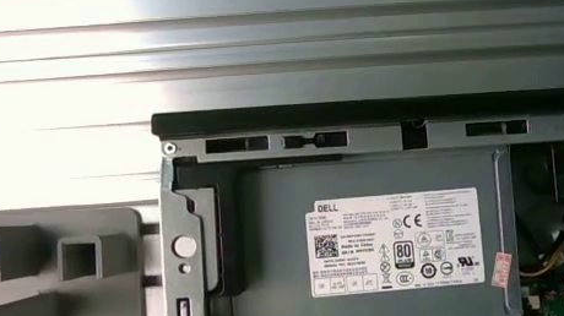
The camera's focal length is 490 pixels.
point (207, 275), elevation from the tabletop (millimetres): 170
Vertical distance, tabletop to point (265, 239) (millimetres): 158
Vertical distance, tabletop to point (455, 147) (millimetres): 166
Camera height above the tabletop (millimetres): 373
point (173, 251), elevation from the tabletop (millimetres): 170
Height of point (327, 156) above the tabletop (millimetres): 164
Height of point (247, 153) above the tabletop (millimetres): 167
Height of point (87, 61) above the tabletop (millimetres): 0
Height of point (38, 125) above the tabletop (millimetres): 0
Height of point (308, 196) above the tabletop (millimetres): 157
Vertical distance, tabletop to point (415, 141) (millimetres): 166
